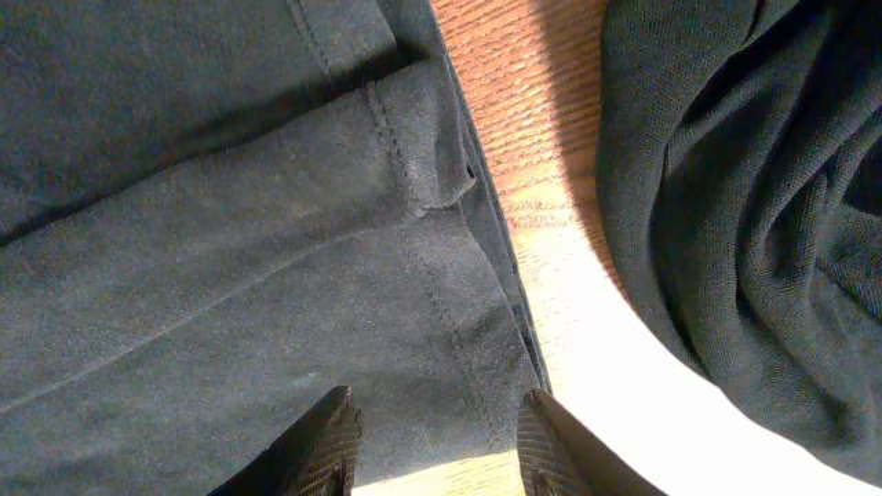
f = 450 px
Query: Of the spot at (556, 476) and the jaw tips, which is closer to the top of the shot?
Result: the jaw tips
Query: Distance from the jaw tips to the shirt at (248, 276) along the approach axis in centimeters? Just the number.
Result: 5.9
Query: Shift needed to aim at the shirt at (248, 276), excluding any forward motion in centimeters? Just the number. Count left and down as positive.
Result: 6.3, 0.0
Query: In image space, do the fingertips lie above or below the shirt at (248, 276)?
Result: below
